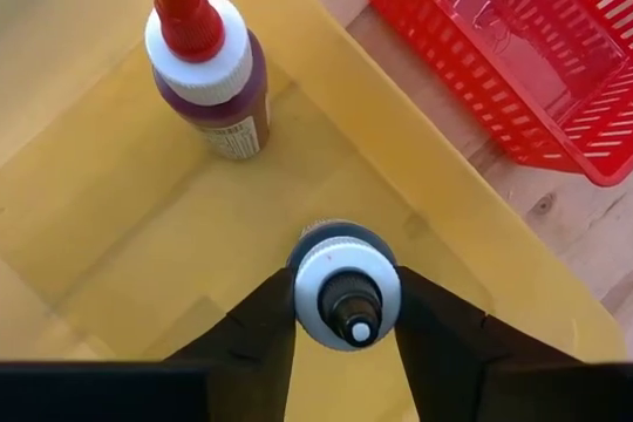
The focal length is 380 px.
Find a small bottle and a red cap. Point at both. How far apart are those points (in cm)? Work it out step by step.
Small bottle: at (205, 53), depth ≈ 9.4 cm
Red cap: at (189, 16), depth ≈ 8.4 cm
Difference in the image plane ≈ 0.4 cm
Depth difference = 9.4 - 8.4 = 1.0 cm
Distance = sqrt(difference in the image plane^2 + depth difference^2) = sqrt(0.4^2 + 1.0^2) = 1.1 cm
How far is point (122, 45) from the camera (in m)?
0.19
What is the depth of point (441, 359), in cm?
7.3
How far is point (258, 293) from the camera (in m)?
0.09
